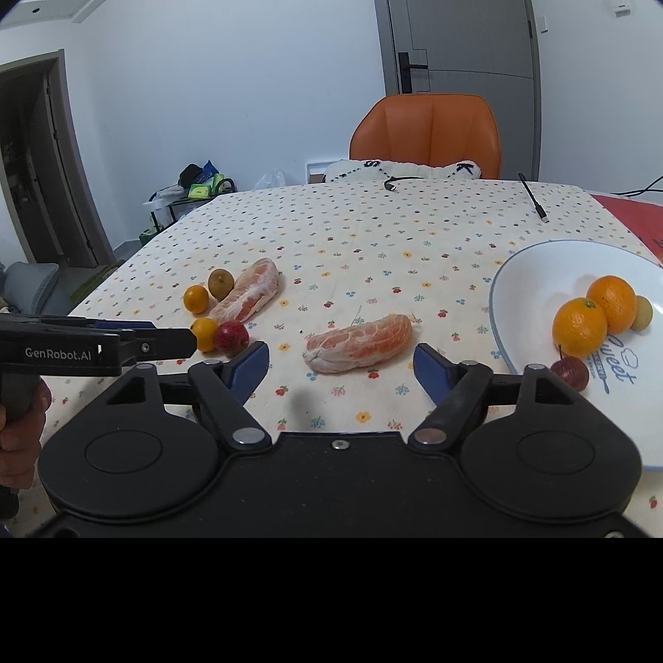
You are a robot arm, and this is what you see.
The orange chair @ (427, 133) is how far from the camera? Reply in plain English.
The photo places the orange chair @ (427, 133) at a depth of 34.0 inches.
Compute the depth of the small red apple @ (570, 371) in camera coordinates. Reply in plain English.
From the look of it, the small red apple @ (570, 371) is 4.8 inches from the camera.
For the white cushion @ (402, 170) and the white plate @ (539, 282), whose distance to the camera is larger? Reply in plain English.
For the white cushion @ (402, 170) versus the white plate @ (539, 282), the deeper object is the white cushion.
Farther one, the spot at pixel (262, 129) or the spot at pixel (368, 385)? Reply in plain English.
Comparing the spot at pixel (368, 385) and the spot at pixel (262, 129), the more distant object is the spot at pixel (262, 129).
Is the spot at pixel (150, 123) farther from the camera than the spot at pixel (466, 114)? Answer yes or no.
Yes
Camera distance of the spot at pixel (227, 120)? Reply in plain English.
From the viewpoint of this photo, the spot at pixel (227, 120) is 65.8 inches away.
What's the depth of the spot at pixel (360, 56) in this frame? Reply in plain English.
The spot at pixel (360, 56) appears at a camera distance of 53.9 inches.
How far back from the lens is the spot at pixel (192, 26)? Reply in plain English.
The range from the camera to the spot at pixel (192, 26) is 52.1 inches.
